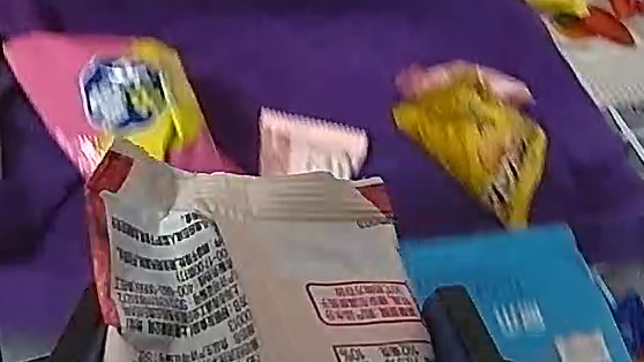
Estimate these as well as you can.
Operator: relative to the pink-yellow packet located at <126, 104>, is the blue tissue pack located at <530, 313> left or right in the picture?
Robot: Right
Operator: In the photo, does the yellow packet located at <471, 140> lie right or left of the grey-white snack packet located at <253, 357>?
Robot: Right
Operator: Which horizontal direction in the frame leads the purple towel located at <312, 36> to the blue tissue pack located at <530, 313>?
Robot: Right
Operator: With the camera as the reference point, is the yellow packet located at <471, 140> closer or farther than the grey-white snack packet located at <253, 357>?
Robot: Farther
Operator: in the photo, does the purple towel located at <312, 36> have to go down or up to get to the yellow packet located at <471, 140>?
Robot: Down
Operator: Moving the blue tissue pack located at <530, 313> toward the yellow packet located at <471, 140>: up or down, as seen in the picture?
Robot: Up
Operator: If someone dragged the pink-yellow packet located at <126, 104> to the purple towel located at <312, 36>, would that drag bring the object closer to the camera or farther from it?
Robot: Farther
